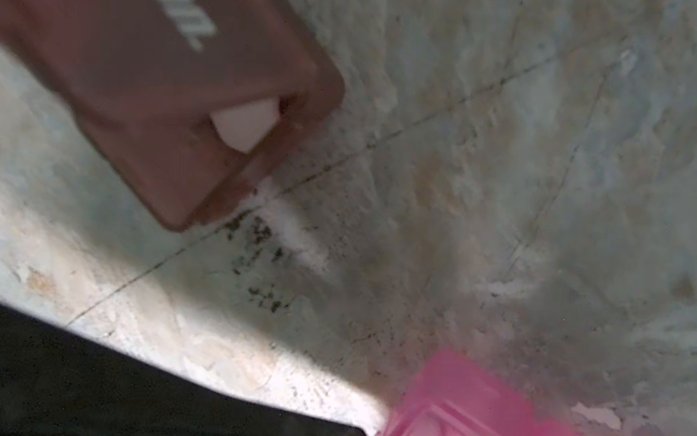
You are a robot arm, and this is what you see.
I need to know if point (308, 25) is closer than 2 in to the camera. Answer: no
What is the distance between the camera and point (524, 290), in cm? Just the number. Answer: 9.4
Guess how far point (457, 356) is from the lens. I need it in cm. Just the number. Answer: 10.1
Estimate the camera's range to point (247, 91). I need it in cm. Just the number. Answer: 9.9
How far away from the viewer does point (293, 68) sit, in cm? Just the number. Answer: 9.6
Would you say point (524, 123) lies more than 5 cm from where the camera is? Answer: yes
